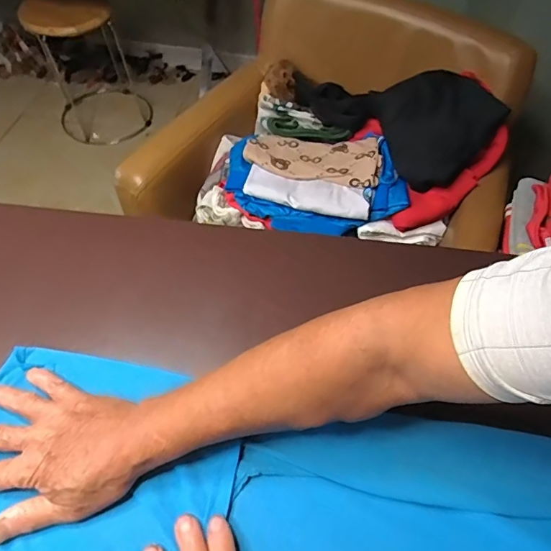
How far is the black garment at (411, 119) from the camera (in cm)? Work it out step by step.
Opposite edges: (294, 73), (448, 186)
True size ≈ 37.0 cm
Size in pixels = √((448 - 294)² + (186 - 73)²) = 191 px
Focal length ≈ 460 px
Distance = focal length · true size / size in pixels = 460 · 37.0 / 191 = 89.1 cm
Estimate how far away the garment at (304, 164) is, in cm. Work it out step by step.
Opposite edges: (243, 157), (381, 160)
True size ≈ 26.3 cm
Size in pixels = √((381 - 243)² + (160 - 157)²) = 138 px
Distance = focal length · true size / size in pixels = 460 · 26.3 / 138 = 87.7 cm
